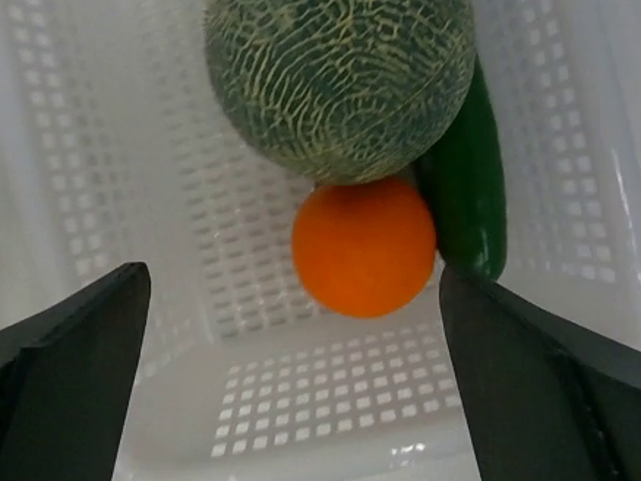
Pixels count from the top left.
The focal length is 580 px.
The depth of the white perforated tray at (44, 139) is 26.0 centimeters.
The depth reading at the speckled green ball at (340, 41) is 20.1 centimeters.
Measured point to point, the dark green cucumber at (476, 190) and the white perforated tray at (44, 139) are 21.2 centimeters apart.
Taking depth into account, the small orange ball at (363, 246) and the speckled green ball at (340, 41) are 10.1 centimeters apart.
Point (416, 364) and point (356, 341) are 4.5 centimeters apart.
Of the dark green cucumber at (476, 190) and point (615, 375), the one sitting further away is the dark green cucumber at (476, 190).
